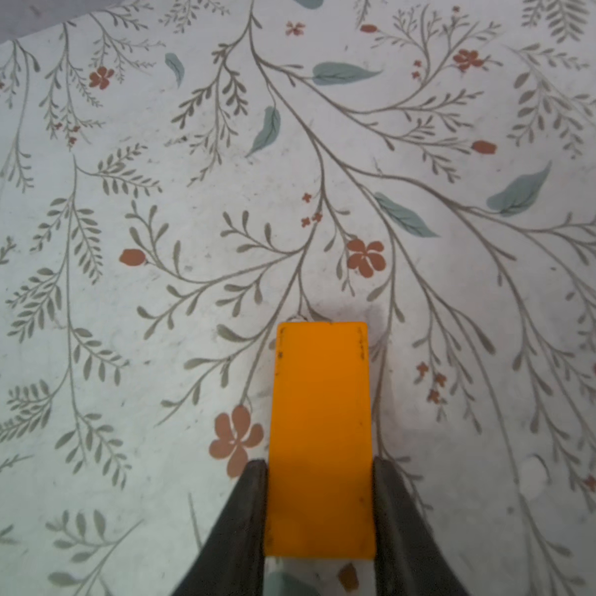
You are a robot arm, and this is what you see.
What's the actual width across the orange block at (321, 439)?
0.028 m
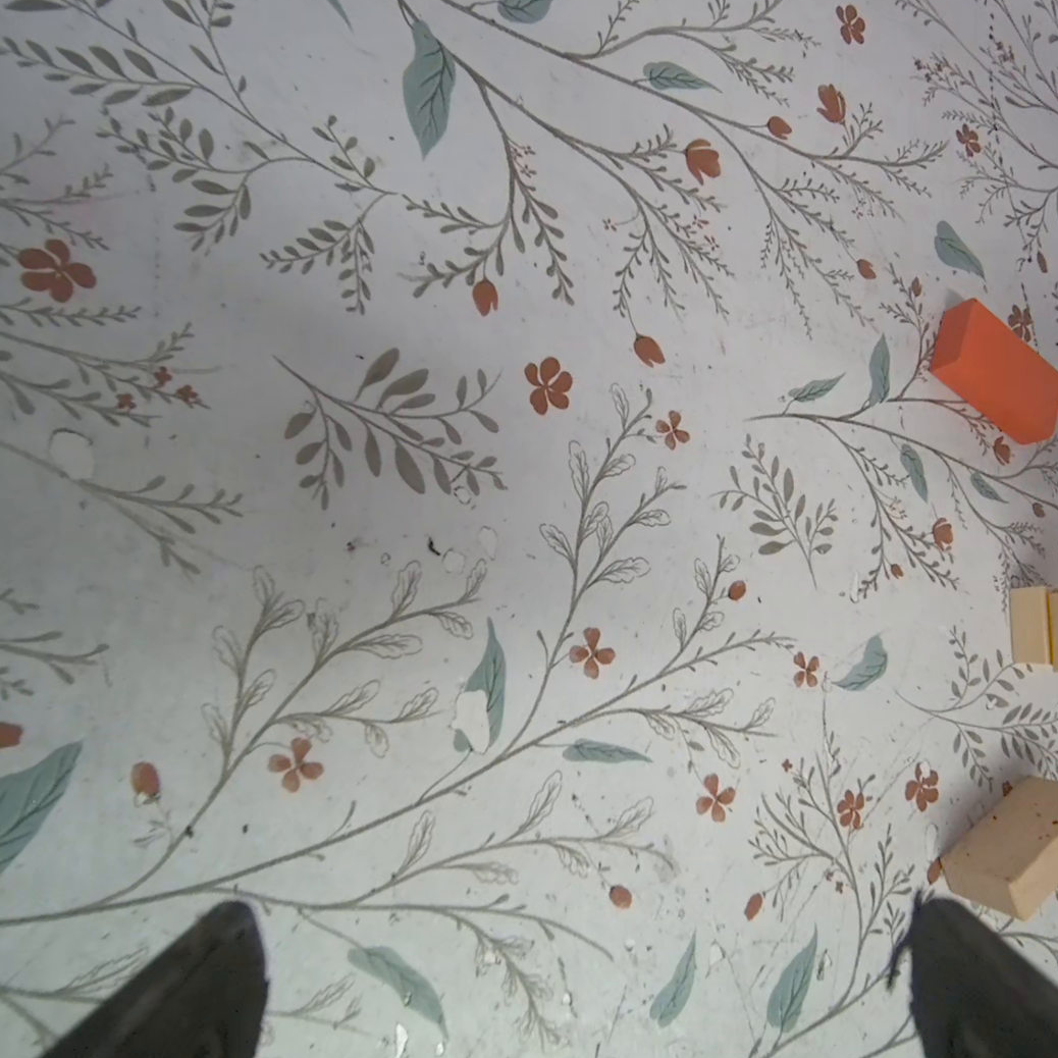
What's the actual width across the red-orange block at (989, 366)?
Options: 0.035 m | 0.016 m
0.035 m
